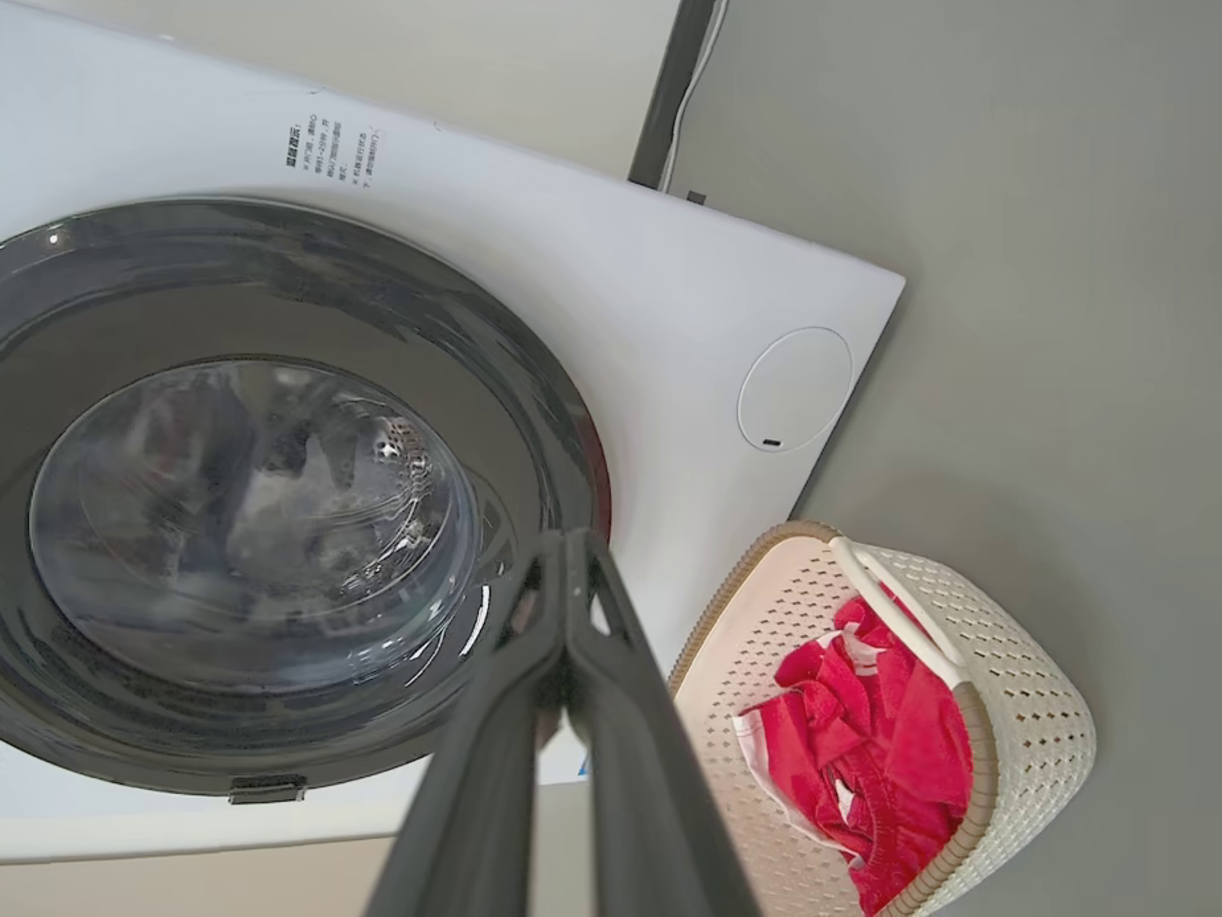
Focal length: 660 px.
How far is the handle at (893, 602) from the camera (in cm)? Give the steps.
True size ≈ 10.7 cm
Endpoints: (836, 537), (962, 680)
Size in pixels = √((962 - 836)² + (680 - 537)²) = 191 px
Distance = focal length · true size / size in pixels = 660 · 10.7 / 191 = 37.0 cm
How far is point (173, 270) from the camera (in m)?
0.337
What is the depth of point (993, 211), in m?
0.491
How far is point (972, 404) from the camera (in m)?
0.492
